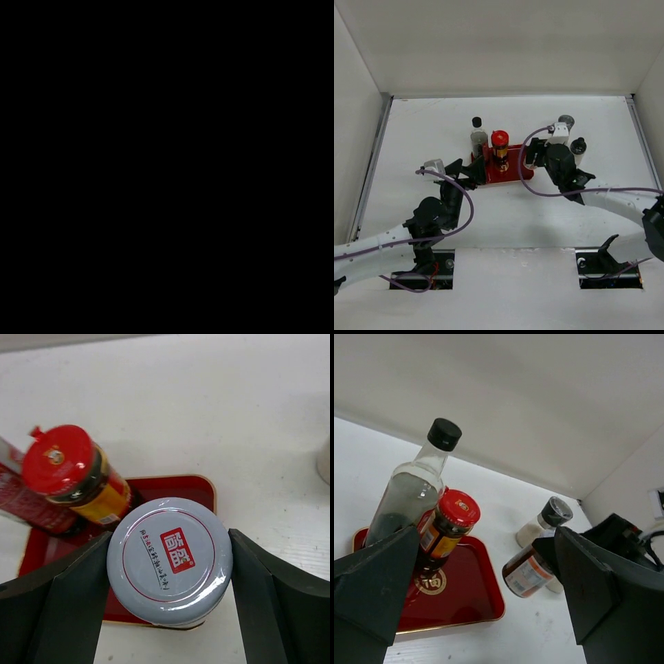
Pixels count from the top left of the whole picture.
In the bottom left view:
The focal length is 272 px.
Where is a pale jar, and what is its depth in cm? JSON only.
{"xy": [170, 561], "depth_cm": 12.4}
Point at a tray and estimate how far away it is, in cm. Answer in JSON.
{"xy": [191, 489], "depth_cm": 32.6}
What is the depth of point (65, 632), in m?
0.085
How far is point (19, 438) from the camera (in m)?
0.448
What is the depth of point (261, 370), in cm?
38.2
